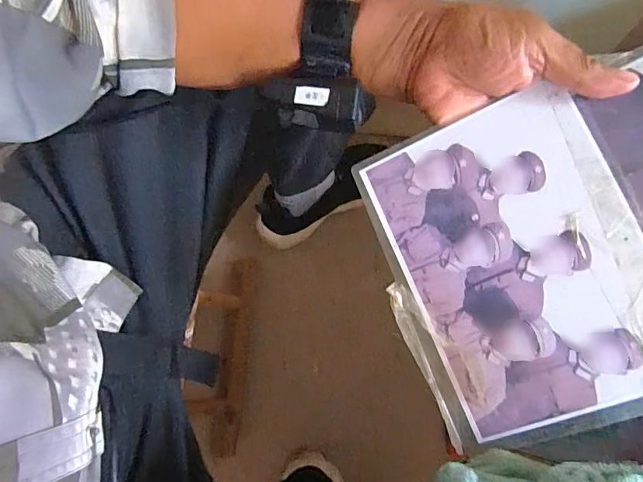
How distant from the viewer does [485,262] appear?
299 mm

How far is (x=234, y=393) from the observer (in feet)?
2.647

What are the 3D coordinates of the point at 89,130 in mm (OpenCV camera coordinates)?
(-193, -93, 383)

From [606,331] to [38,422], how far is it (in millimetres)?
337

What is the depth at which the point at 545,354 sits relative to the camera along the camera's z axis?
28.5cm

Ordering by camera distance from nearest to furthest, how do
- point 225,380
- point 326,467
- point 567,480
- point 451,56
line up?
1. point 567,480
2. point 451,56
3. point 326,467
4. point 225,380

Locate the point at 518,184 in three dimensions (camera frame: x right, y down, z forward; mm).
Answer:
(133, -38, 292)

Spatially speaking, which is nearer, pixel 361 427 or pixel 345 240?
pixel 361 427

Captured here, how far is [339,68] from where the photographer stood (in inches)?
12.38

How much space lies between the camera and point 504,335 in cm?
29.5

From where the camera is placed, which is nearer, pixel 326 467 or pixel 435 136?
pixel 435 136

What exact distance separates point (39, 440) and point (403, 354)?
2.086 ft

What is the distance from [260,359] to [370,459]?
25.9 centimetres

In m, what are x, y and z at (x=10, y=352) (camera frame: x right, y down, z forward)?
(-0.167, 0.060, 0.250)

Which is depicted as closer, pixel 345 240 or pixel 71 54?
pixel 71 54

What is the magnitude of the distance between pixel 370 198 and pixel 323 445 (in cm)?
57.7

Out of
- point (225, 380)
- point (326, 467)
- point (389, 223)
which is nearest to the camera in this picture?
point (389, 223)

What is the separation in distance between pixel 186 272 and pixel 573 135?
34.1 cm

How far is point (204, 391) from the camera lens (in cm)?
79.8

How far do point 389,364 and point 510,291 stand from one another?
541mm

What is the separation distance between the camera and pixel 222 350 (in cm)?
83.1

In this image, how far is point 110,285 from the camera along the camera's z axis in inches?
14.78

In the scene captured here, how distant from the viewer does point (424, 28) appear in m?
0.291
